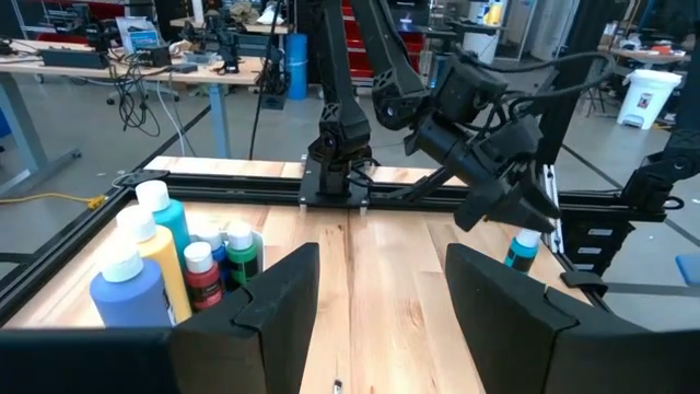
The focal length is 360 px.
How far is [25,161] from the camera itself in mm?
2399

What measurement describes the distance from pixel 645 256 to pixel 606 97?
3.87 metres

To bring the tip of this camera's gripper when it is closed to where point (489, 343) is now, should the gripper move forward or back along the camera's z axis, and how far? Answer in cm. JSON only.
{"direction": "back", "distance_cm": 3.0}

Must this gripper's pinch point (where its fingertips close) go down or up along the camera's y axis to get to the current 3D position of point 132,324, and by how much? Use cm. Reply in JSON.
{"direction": "down", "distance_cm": 7.8}

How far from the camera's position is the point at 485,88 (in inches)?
16.13

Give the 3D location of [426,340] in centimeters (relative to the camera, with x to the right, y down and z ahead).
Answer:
(8.6, 16.5, 41.5)

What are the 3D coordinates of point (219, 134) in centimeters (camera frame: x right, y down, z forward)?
(-85.7, -42.5, 226.4)

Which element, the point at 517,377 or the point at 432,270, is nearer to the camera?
the point at 517,377

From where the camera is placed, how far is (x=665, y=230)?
2.31 m

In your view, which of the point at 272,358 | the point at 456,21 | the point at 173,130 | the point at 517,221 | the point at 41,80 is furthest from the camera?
the point at 41,80

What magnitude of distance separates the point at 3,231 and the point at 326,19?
7.421 ft

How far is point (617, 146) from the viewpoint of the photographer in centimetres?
362.9

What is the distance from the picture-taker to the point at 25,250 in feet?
5.67

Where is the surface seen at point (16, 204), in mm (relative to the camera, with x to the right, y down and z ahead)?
(-1964, 22, 2049)

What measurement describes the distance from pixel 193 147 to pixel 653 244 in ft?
10.78

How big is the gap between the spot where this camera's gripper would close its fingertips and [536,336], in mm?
52

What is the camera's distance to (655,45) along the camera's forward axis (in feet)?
14.64

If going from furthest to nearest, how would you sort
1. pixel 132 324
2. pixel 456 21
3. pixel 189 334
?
pixel 456 21 → pixel 132 324 → pixel 189 334

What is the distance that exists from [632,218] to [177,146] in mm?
2992

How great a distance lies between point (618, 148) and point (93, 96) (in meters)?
5.55

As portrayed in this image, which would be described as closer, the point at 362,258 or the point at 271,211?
the point at 362,258

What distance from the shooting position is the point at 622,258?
1991mm

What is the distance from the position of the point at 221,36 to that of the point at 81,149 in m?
1.71

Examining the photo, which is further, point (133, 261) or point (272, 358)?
point (133, 261)

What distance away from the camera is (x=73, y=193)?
7.169 ft

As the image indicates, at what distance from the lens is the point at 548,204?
0.45 metres

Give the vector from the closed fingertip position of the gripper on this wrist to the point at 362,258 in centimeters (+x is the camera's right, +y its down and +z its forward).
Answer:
(0.4, 6.9, 42.6)
